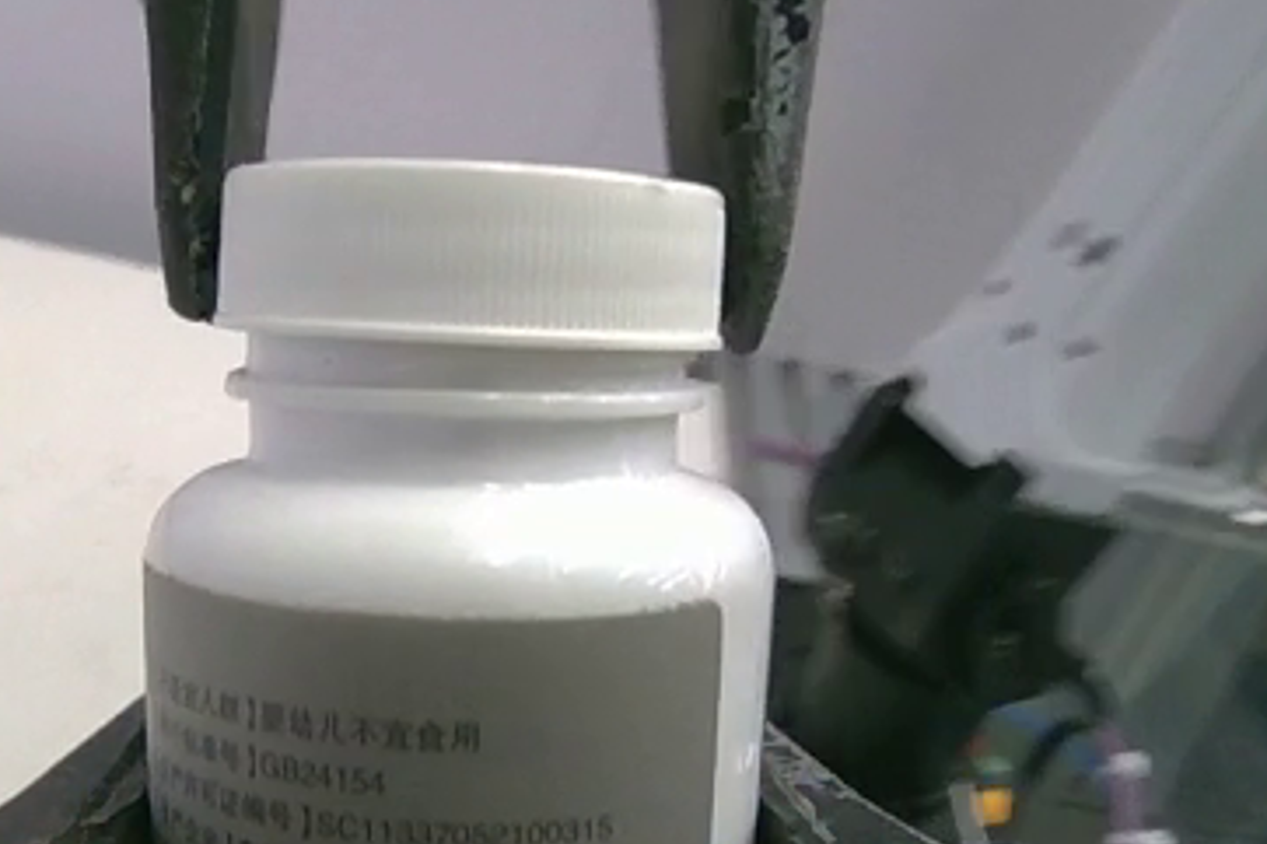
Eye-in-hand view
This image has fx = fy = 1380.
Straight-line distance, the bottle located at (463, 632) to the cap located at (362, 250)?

1.1 in

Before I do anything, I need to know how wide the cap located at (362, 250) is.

Close to 0.5 in.

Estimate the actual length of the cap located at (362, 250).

It's 1.4 in long.

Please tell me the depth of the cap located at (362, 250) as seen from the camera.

I'd estimate 3.7 in.

